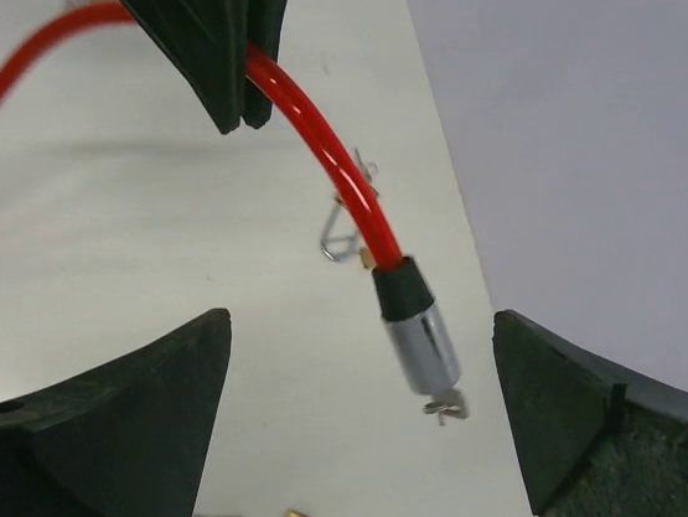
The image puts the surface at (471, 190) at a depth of 76.8 cm.
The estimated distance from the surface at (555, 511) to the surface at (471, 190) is 70.5 cm.
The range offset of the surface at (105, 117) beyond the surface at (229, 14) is 34.6 cm.
